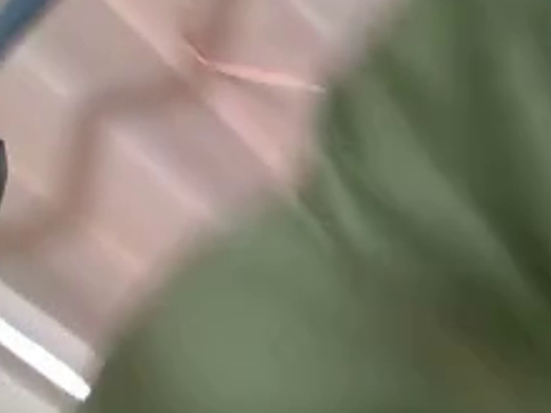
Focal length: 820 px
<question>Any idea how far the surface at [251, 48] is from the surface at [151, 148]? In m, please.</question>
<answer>Close to 0.137 metres.</answer>
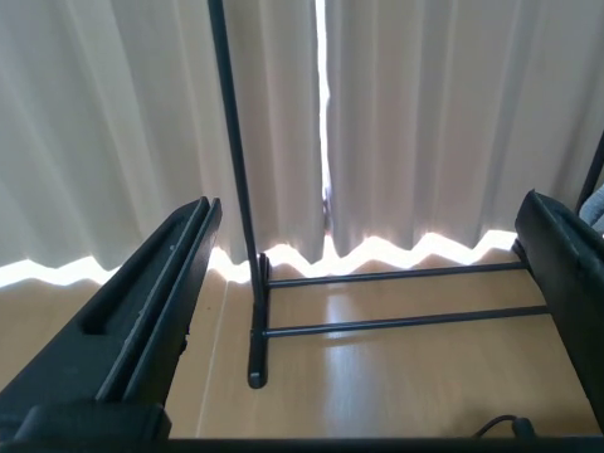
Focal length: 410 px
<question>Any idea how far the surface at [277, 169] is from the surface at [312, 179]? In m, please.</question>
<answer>Close to 0.108 metres.</answer>
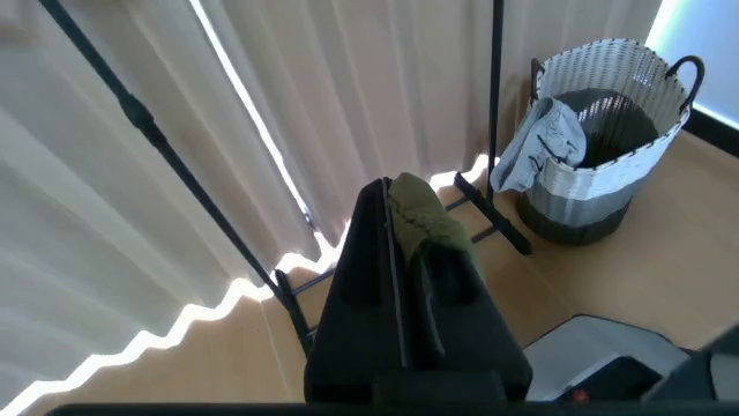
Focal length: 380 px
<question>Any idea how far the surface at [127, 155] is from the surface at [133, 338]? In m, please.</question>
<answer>Close to 0.724 metres.</answer>
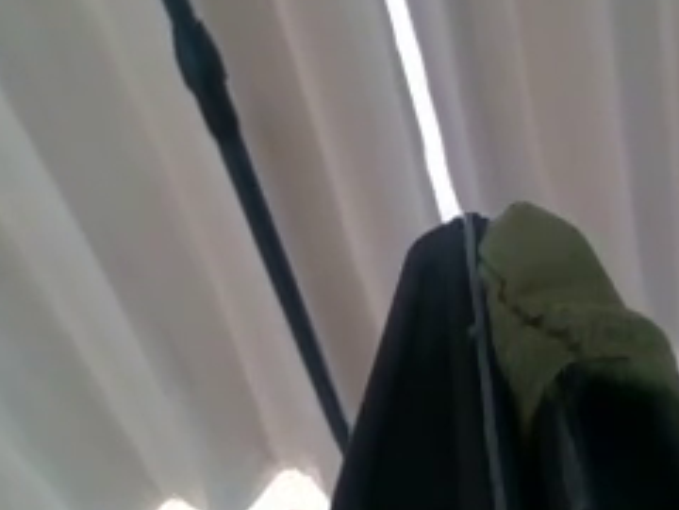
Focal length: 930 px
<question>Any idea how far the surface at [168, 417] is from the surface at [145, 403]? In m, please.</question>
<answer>Close to 0.035 metres.</answer>
